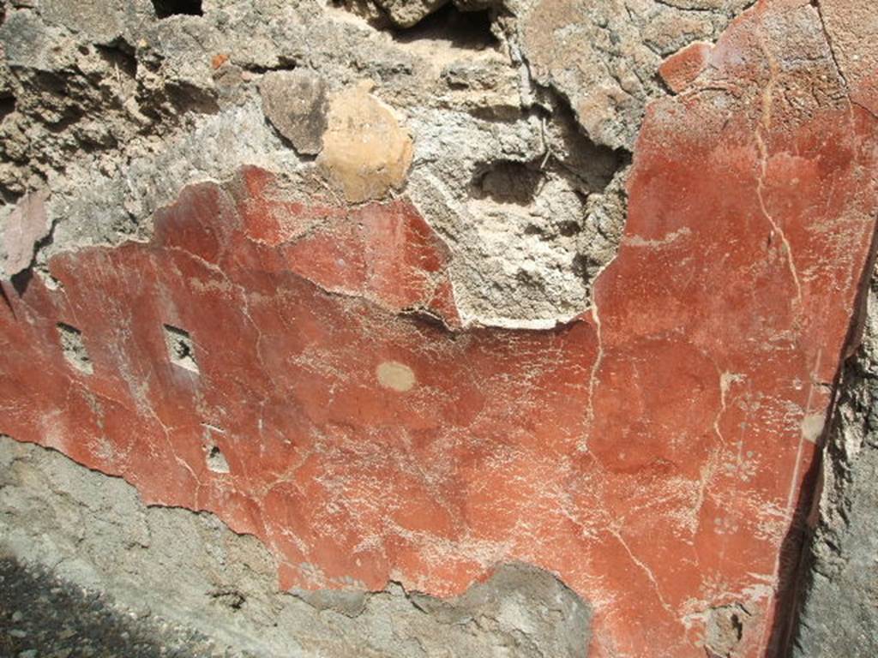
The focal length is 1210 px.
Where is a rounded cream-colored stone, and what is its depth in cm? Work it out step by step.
Location: (364, 146)
Edges: (352, 87), (374, 198)
Apparent size = √((374 − 352)² + (198 − 87)²) = 113 px
Physical size ≈ 16.0 cm
Depth = focal length × physical size / apparent size = 1210 × 16.0 / 113 = 171.3 cm
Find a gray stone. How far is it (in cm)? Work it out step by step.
Location: (296, 107)
Edges: (279, 71), (317, 152)
Apparent size = √((317 − 279)² + (152 − 71)²) = 89 px
Physical size ≈ 13.0 cm
Depth = focal length × physical size / apparent size = 1210 × 13.0 / 89 = 176.7 cm
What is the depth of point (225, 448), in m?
2.20
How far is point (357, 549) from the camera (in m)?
2.13
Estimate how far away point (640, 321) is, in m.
1.66
